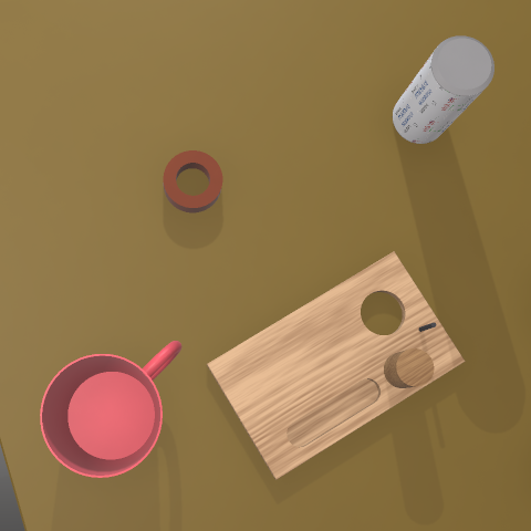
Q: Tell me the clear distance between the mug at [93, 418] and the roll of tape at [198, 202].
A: 5 in
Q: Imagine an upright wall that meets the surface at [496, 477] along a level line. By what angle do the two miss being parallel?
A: 90°
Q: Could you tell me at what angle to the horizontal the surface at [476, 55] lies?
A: 0°
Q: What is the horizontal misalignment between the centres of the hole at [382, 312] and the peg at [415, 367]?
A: 2 in
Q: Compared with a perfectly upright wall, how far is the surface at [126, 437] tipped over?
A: 90°
